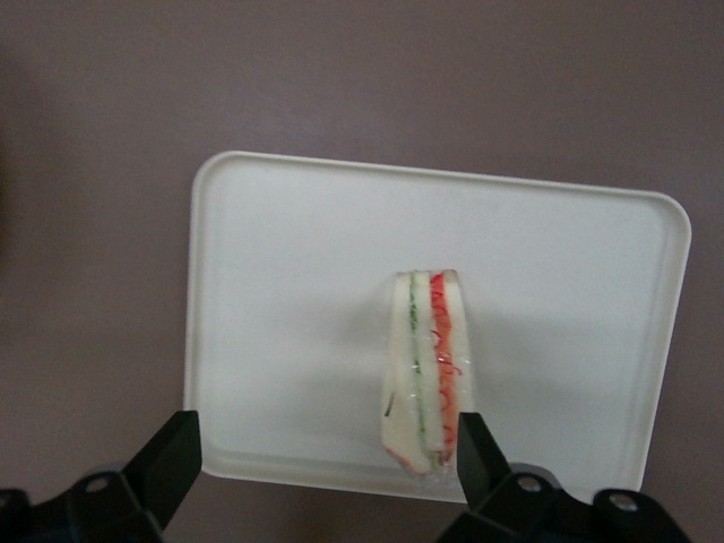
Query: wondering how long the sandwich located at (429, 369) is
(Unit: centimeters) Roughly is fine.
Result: 14 centimeters
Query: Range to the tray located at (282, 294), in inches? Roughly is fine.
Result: 14 inches
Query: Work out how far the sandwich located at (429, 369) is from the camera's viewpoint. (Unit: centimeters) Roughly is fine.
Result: 31 centimeters
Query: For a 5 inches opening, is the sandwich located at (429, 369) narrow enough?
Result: yes
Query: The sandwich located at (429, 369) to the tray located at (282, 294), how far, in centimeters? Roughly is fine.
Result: 13 centimeters
